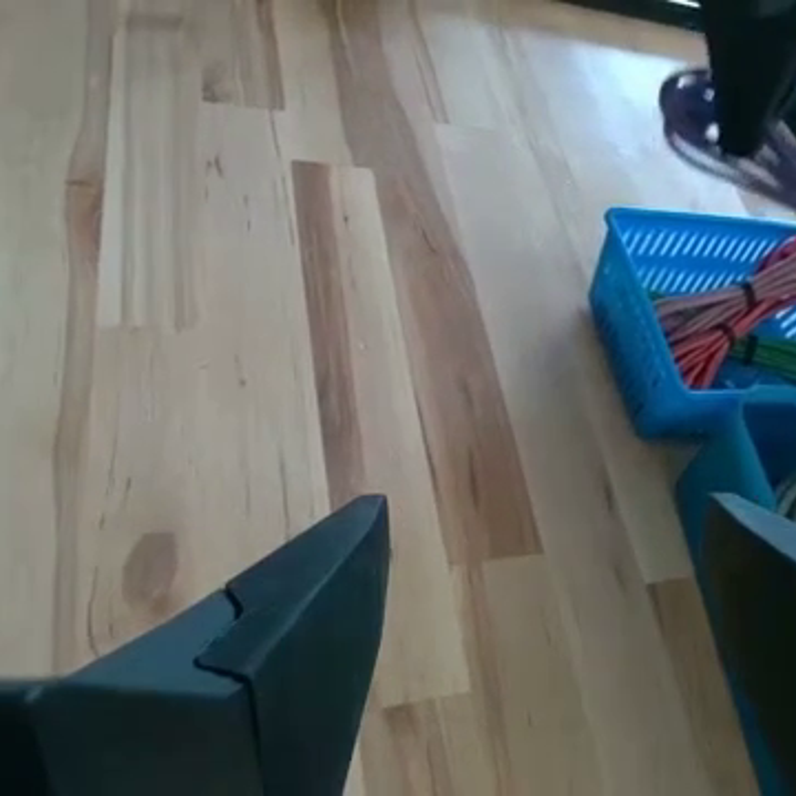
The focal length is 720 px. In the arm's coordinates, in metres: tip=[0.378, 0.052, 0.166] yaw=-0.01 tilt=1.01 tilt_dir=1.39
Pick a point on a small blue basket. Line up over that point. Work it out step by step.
Small blue basket: pixel (675, 253)
Where the gripper would land: (384, 737)
Gap right in the picture ≈ 0.130 m
Gap up in the picture ≈ 0.238 m
Picture right, in the arm's axes = (cos(yaw), sin(yaw)) = (cos(-0.01), sin(-0.01)) = (1.000, -0.010)
Picture up, in the arm's axes = (-sin(yaw), cos(yaw)) = (0.010, 1.000)
Move = gap right × picture right + gap up × picture up = 0.130 × (1.000, -0.010) + 0.238 × (0.010, 1.000) = (0.132, 0.237) m
Target = tip + move = (0.378, 0.052) + (0.132, 0.237) = (0.510, 0.289) m
Distance to move = √(0.132² + 0.237²) = 0.271 m
Already lined up (within 0.02 m)? 0.271 ≥ 0.02, so no
